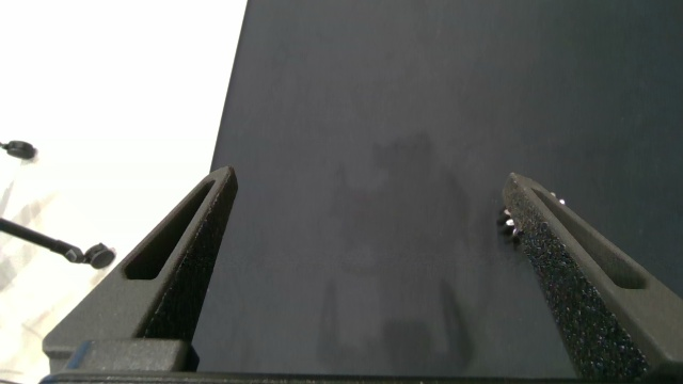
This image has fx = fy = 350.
- true distance the spot at column 607, row 234 to the spot at column 308, row 268: 276 mm.
- the spot at column 308, row 268 range from camera: 343 mm.
- point-to-point distance the spot at column 492, row 78–the spot at column 634, row 350: 362 mm.
- which nearer the spot at column 634, row 350 vs the spot at column 370, row 206: The spot at column 634, row 350.
- foreground pick, the spot at column 607, row 234 vs the spot at column 492, row 78: The spot at column 607, row 234.
- the spot at column 626, row 174–the spot at column 655, row 150 distance: 37 mm.
- the spot at column 626, row 174 camera distance: 321 mm.
